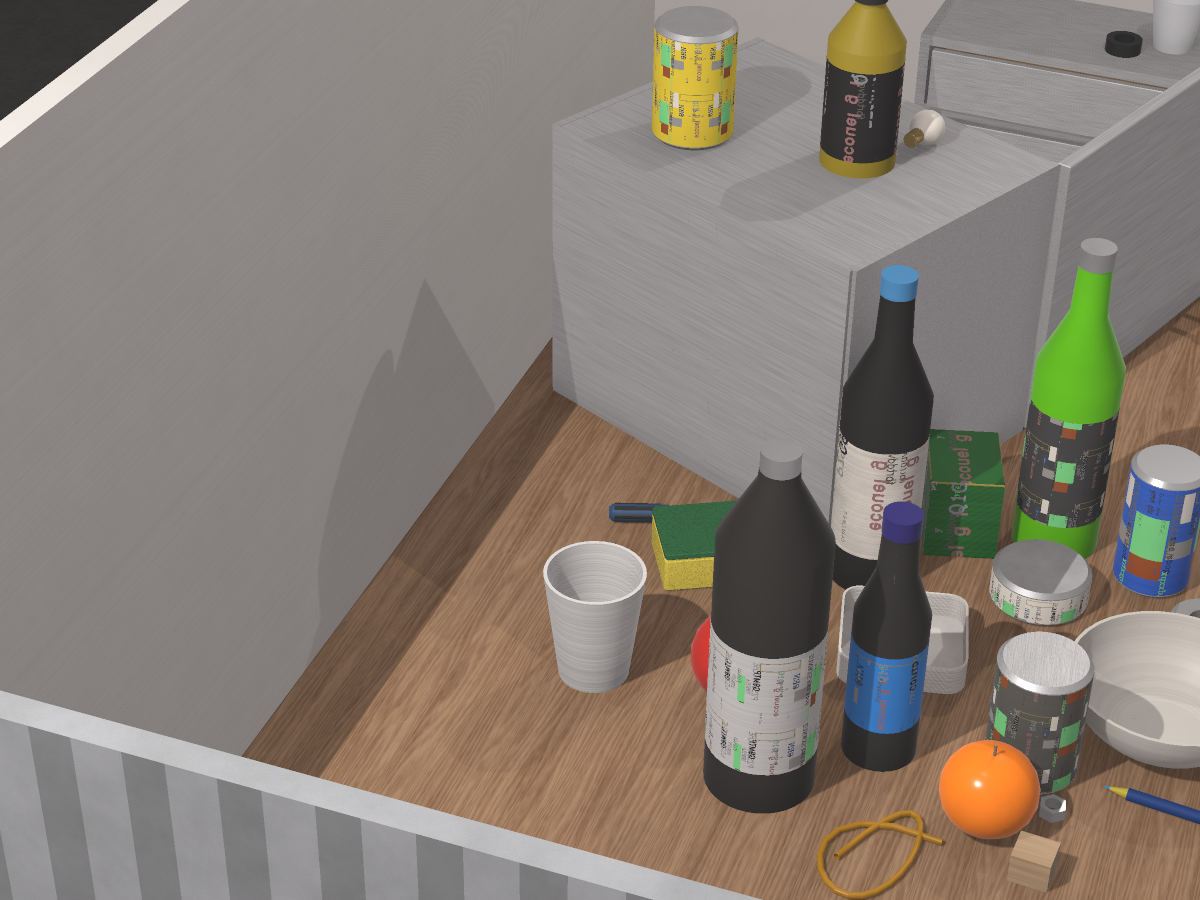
The scene depth at the can at [1159, 521] is 1.96 m.
Between the spot at [111, 747] and the bulb at [925, 129], the one that lies farther from the camera is the bulb at [925, 129].
The camera sees the bottle at [1073, 415] at a depth of 1.96 m.
Of the two, the spot at [289, 223] and the spot at [641, 73], the farther is the spot at [641, 73].
The estimated depth of the spot at [784, 731] from the camera is 1.74 m.
In camera coordinates, the spot at [957, 232] has a depth of 1.98 m.
